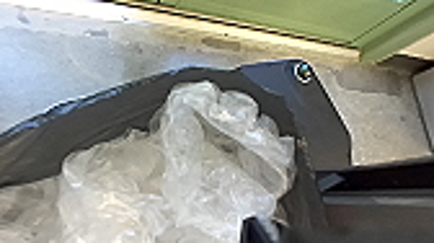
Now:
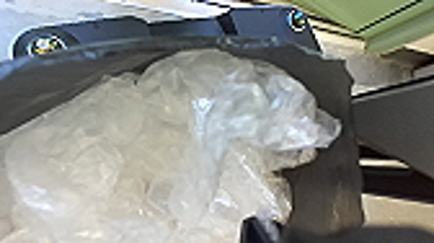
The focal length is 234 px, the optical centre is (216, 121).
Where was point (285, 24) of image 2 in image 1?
[291, 76]
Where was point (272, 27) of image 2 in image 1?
[279, 80]
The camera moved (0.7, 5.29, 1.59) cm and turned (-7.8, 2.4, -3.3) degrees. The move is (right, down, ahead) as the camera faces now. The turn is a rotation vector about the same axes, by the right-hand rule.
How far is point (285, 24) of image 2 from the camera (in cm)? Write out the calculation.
Same point in image 1: (291, 76)
Lens distortion: small
With the camera's turn undone = (291, 76) rotated by (7.8, -2.4, 3.3) degrees = (286, 47)
Shift in y = 47 - 24 = 23 px
Pixels from centre = 47 - 121 = -74 px
Depth = (focal length * move down - pixels from centre * move ahead) / shift = (234 * 5.29 - (-74) * 1.59) / 23 = (1237.86 - (-117.66)) / 23 = 1355.52 / 23 = 58.9 cm
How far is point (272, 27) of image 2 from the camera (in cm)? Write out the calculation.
Same point in image 1: (279, 80)
Lens distortion: small
With the camera's turn undone = (279, 80) rotated by (7.8, -2.4, 3.3) degrees = (274, 50)
Shift in y = 50 - 27 = 23 px
Pixels from centre = 50 - 121 = -71 px
Depth = (focal length * move down - pixels from centre * move ahead) / shift = (234 * 5.29 - (-71) * 1.59) / 23 = (1237.86 - (-112.89)) / 23 = 1350.75 / 23 = 58.7 cm
